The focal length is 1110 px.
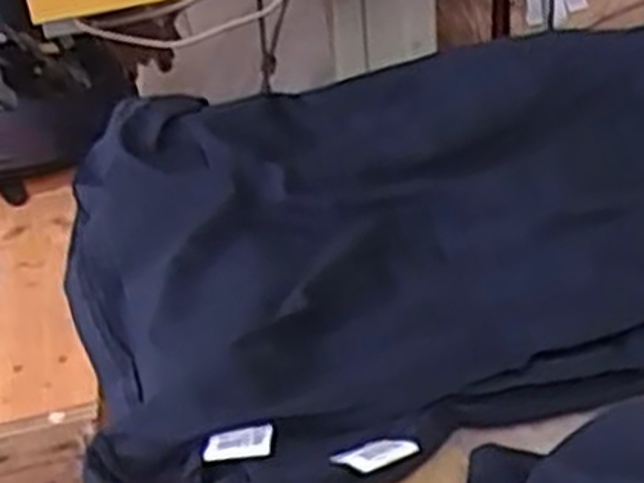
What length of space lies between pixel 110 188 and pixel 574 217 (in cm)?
32.2

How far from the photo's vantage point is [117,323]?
705 mm

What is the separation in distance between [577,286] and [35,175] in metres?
0.709

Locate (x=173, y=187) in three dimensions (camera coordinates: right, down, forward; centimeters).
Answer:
(-10.2, -3.8, 77.2)

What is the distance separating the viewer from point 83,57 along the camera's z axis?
1201 millimetres

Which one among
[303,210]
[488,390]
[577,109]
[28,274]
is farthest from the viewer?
[28,274]

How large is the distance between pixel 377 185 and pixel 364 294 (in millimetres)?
114

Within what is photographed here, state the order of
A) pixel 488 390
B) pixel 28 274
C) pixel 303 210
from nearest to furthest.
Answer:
pixel 488 390, pixel 303 210, pixel 28 274

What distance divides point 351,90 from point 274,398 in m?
0.386

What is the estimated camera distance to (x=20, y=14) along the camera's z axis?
3.789 feet

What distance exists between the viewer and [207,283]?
693 millimetres

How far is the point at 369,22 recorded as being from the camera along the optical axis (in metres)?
1.216

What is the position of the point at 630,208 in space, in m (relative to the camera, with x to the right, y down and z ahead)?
(0.203, -0.021, 0.717)

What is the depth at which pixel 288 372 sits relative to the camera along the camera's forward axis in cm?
62.4

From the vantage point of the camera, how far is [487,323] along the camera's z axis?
0.643m

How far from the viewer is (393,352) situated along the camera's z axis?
63.2 cm

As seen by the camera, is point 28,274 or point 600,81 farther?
point 28,274

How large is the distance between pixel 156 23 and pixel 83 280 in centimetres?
34.3

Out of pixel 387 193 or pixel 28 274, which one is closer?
pixel 387 193

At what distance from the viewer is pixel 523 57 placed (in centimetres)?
90.9

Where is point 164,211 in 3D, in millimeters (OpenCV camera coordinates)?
(-106, -20, 751)

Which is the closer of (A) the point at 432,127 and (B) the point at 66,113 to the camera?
(A) the point at 432,127

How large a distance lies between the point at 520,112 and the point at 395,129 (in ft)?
0.317
